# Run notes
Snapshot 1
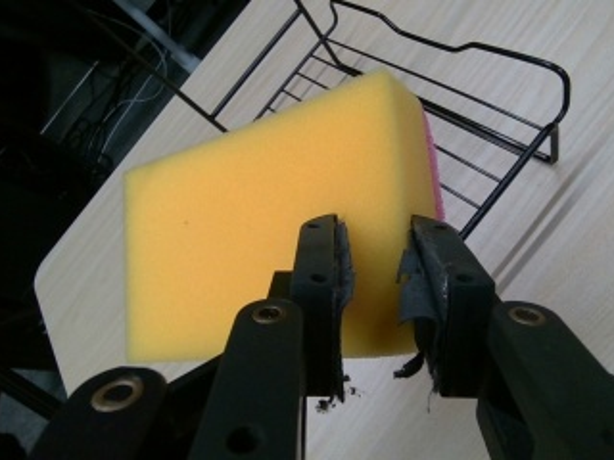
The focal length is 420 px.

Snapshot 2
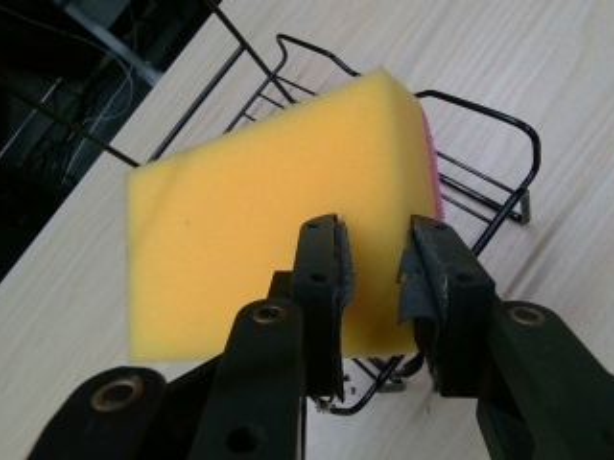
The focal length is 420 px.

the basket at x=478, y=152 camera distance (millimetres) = 231
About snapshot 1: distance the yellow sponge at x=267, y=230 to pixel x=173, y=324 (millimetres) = 44
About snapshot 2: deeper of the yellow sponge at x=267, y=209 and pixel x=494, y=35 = pixel x=494, y=35
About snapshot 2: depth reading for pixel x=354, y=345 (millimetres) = 99
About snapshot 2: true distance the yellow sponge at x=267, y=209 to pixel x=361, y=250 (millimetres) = 32
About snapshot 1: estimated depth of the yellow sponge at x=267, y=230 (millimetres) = 115
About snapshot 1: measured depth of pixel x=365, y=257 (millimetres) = 99
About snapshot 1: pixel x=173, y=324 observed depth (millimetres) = 130
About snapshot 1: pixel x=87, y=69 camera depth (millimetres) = 2110
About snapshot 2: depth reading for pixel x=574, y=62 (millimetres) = 221
